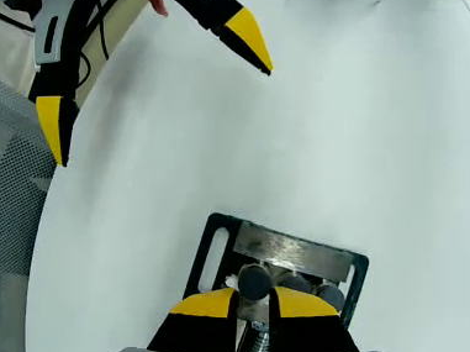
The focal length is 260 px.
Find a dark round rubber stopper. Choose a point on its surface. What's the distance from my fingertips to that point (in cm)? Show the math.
Where the fingertips would meet: at (257, 286), depth ≈ 12.5 cm
Dark round rubber stopper: at (255, 284), depth ≈ 13.5 cm
Forward = object depth − fingertip depth = 13.5 − 12.5 = 1.0 cm
Right of the fingertips ≈ -0.1 cm
Down from the fingertips ≈ 0.4 cm
Total distance = √(forward² + right² + down²) = √(1.0² + (-0.1)² + 0.4²) = 1.1 cm
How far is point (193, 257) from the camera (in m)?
0.202
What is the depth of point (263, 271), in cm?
14.0
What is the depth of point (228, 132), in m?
0.228
